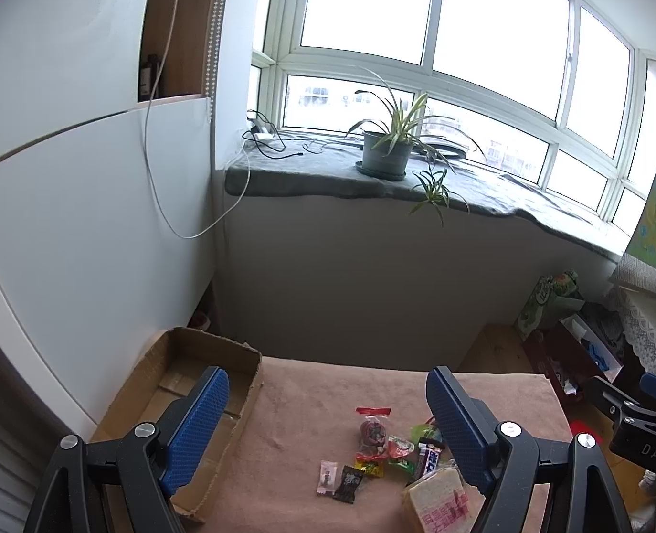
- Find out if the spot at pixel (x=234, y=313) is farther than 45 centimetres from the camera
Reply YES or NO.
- YES
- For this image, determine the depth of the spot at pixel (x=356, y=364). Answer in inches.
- 43.5 inches
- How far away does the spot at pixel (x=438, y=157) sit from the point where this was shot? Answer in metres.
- 1.196 metres
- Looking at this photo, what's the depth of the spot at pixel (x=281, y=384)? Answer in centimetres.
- 42.9 centimetres
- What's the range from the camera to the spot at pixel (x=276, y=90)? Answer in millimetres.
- 1203 millimetres
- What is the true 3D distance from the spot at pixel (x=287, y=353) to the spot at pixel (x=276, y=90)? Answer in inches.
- 46.7 inches
